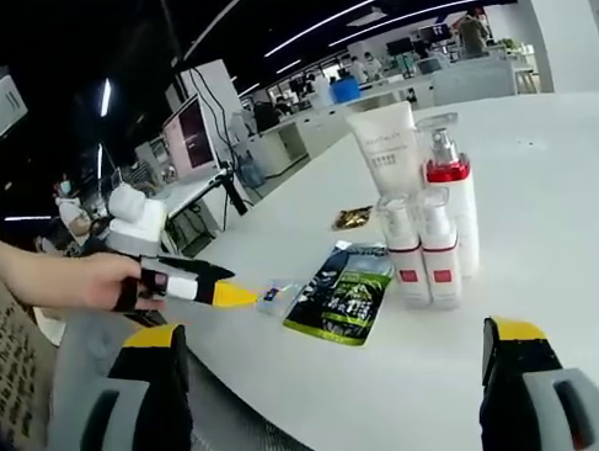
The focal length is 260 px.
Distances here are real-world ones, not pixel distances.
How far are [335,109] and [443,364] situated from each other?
9.025ft

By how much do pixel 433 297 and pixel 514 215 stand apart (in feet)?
0.592

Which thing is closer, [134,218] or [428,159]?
[428,159]

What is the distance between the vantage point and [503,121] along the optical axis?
0.504 meters

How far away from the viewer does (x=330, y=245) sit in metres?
0.406

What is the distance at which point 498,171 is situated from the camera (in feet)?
1.133

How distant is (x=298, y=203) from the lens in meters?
0.621

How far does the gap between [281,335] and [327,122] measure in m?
2.738

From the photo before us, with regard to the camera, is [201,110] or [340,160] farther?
[340,160]

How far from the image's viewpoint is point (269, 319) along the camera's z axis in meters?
0.322

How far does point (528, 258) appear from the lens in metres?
0.196

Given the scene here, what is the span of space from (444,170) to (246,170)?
3.698m

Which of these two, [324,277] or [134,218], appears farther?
[324,277]

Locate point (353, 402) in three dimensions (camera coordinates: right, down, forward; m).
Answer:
(0.040, 0.153, 0.182)

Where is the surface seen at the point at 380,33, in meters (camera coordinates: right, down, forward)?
(1.565, -3.993, 4.122)

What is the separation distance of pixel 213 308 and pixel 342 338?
0.240 m

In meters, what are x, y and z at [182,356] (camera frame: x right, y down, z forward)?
(-0.051, 0.055, 0.091)

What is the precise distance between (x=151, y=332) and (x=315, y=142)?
10.026 ft

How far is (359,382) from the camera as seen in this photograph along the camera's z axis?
7.75 inches

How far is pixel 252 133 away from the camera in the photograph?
11.937ft

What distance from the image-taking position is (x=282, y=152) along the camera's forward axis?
3693 millimetres

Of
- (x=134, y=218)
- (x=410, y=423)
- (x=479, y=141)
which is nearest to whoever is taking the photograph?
(x=410, y=423)

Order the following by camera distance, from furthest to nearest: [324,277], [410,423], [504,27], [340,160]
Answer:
[504,27], [340,160], [324,277], [410,423]
